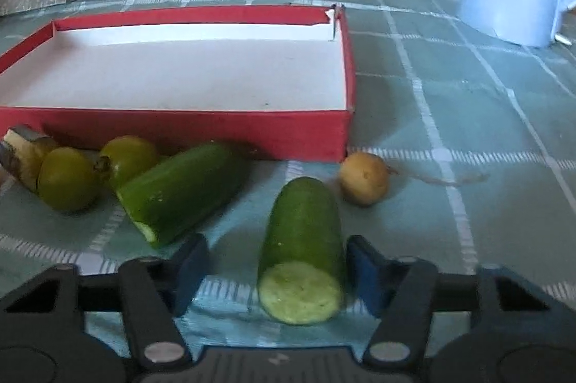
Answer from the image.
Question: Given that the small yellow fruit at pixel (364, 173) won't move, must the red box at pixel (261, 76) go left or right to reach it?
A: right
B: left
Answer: A

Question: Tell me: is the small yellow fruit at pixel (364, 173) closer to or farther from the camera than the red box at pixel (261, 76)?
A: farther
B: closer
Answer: B

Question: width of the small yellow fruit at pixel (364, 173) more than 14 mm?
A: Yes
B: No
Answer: A

